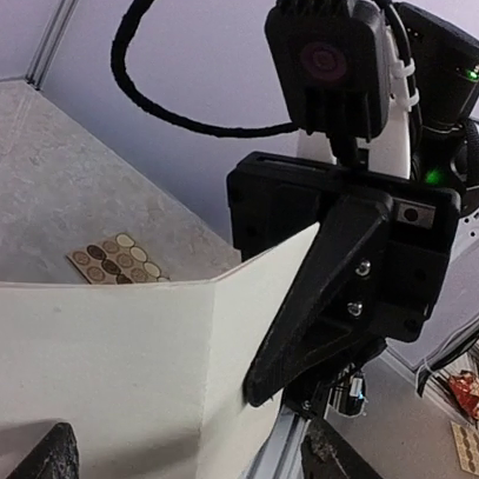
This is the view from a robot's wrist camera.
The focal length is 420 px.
> What left/right and up/down correction puts the paper at [138, 364] dead ahead of the jaws, in inches? Reply in plain English.
The horizontal and vertical correction to target the paper at [138, 364] is 0.5 in left and 0.7 in up.
> fingertips to the paper at [138, 364], forward component along the gripper's pointing direction only, in inches? Reply in plain English.
Depth-wise, along the approach, the paper at [138, 364] lies in front of the fingers by 0.4 in.
